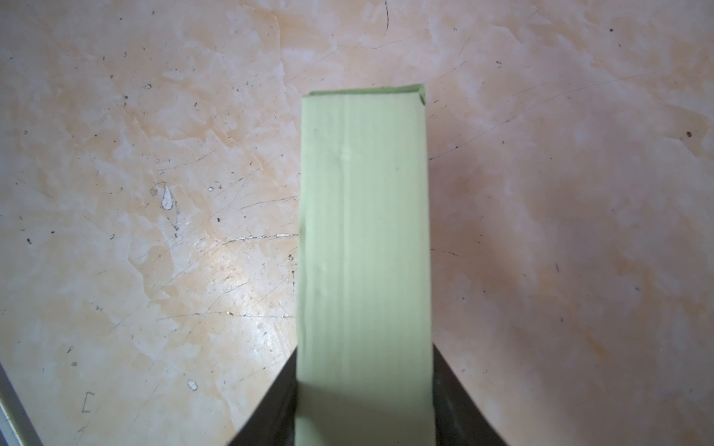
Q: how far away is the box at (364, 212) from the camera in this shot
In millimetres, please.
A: 78 millimetres
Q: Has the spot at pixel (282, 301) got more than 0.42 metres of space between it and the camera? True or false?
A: false
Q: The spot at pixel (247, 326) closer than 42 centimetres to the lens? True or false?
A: true
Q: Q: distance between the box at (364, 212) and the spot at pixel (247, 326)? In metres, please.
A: 0.15 metres
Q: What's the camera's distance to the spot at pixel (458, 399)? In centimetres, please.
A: 7 centimetres
